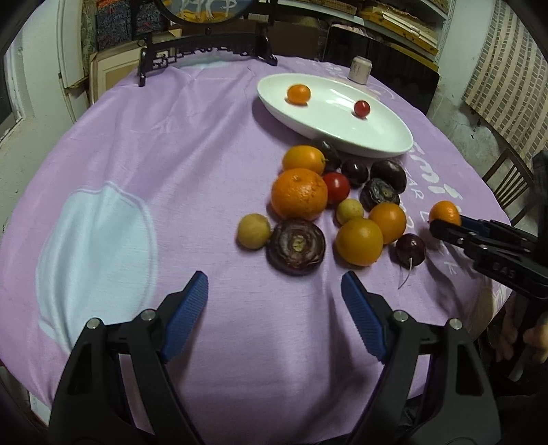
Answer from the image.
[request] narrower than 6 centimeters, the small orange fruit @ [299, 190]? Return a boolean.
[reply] true
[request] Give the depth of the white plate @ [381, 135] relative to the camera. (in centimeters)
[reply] That's 29.4 centimeters.
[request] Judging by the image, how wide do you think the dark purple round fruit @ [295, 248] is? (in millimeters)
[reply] Just about 39 millimeters.
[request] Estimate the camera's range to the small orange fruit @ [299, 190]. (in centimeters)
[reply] That's 15.2 centimeters.
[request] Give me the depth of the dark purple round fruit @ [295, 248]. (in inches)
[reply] 5.5 inches.
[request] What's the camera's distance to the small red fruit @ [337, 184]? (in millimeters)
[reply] 174 millimeters.
